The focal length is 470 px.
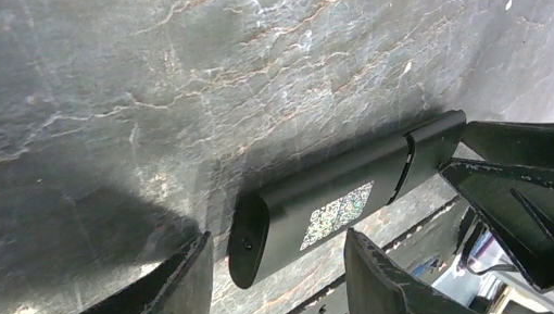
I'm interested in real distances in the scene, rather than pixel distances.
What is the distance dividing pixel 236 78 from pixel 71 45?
0.151 ft

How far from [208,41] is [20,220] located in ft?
0.188

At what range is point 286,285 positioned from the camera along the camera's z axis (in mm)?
213

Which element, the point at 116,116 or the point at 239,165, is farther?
the point at 239,165

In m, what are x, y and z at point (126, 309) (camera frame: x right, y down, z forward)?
(-0.028, 0.028, 0.085)

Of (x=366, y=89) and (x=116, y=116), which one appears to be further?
(x=366, y=89)

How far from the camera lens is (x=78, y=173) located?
103mm

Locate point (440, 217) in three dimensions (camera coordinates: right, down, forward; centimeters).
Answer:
(12.8, 4.8, 36.3)

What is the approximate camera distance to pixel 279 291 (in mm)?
211

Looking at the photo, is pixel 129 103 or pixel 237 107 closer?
pixel 129 103

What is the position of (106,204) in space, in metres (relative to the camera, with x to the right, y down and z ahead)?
(-0.041, 0.012, 0.113)

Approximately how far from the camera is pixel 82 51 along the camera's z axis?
9.1cm

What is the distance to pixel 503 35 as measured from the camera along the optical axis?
10.58 inches

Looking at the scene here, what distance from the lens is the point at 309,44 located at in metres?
0.141

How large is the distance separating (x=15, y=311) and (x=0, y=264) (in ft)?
0.051

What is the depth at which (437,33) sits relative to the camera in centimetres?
20.4

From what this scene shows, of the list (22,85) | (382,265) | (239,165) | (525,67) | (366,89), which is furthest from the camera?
(525,67)

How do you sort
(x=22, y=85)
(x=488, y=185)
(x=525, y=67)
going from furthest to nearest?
(x=525, y=67) > (x=488, y=185) > (x=22, y=85)

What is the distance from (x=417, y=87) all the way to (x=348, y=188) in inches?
2.79

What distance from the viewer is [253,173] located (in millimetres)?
152

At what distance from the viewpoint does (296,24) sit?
0.436ft

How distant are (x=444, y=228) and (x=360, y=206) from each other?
230mm

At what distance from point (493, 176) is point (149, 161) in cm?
17.9
